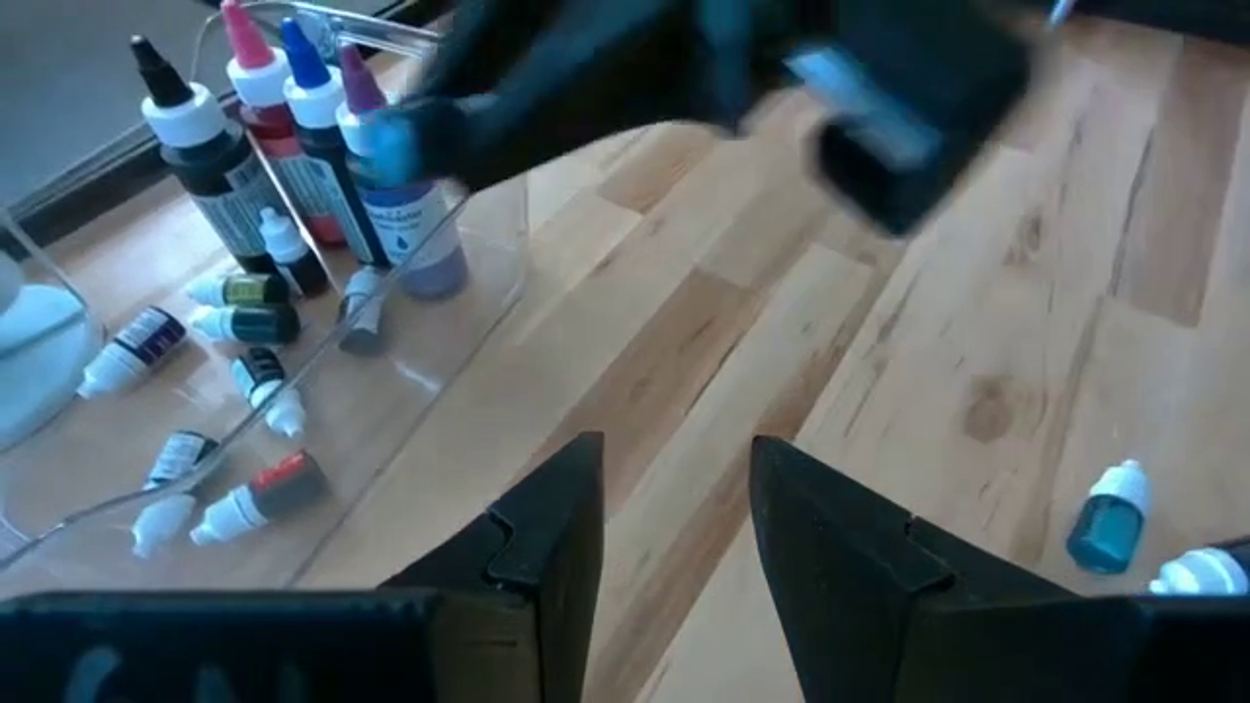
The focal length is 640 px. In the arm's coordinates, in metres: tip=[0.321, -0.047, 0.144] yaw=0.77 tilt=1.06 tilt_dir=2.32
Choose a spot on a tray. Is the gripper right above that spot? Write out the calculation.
Tray: pixel (295, 157)
Where the gripper would land: (643, 684)
Error right in the image ≈ -0.164 m
Error up in the image ≈ 0.206 m
Image right, in the arm's axes = (cos(yaw), sin(yaw)) = (cos(0.77), sin(0.77)) = (0.718, 0.696)
Image up, in the arm's axes = (-sin(yaw), cos(yaw)) = (-0.696, 0.718)
Move = error right * image right + error up * image up = -0.164 * (0.718, 0.696) + 0.206 * (-0.696, 0.718) = (-0.261, 0.034) m
Goal = tip + move = (0.321, -0.047) + (-0.261, 0.034) = (0.060, -0.013) m
Distance to move = sqrt((-0.261)^2 + 0.034^2) = 0.263 m
Lined up (within 0.02 m)? 0.263 >= 0.02, so no
